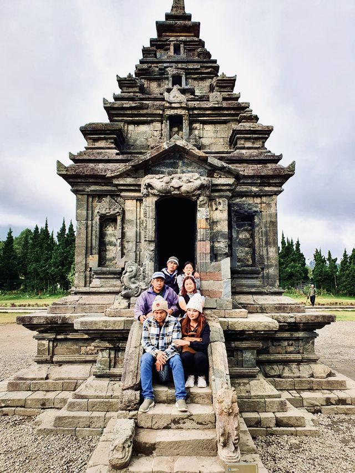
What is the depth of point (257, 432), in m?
5.68
